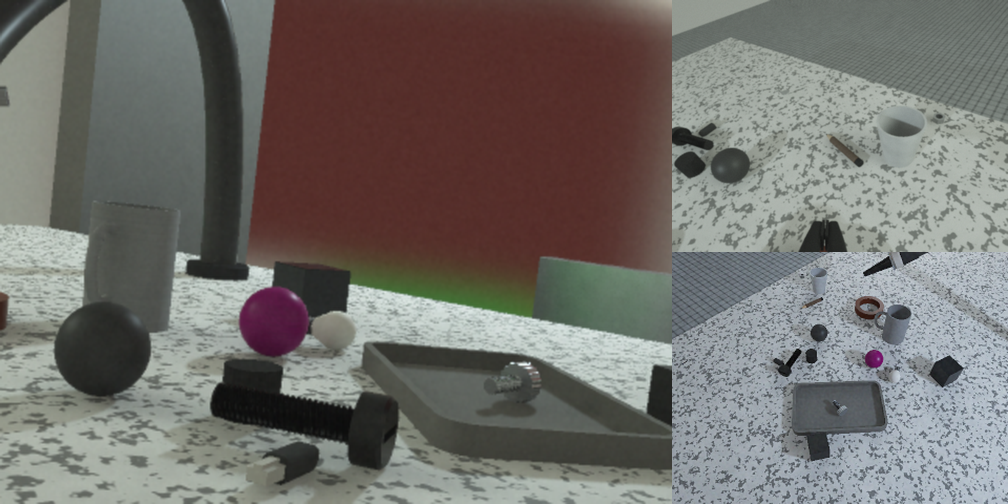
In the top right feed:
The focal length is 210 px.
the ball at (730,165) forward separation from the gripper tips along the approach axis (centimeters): 16.6
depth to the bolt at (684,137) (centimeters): 41.6
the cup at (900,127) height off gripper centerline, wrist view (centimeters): up: 2.3
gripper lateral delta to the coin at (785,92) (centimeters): left: 12.6
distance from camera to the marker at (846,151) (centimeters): 35.3
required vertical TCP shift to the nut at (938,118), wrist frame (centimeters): up: 2.5
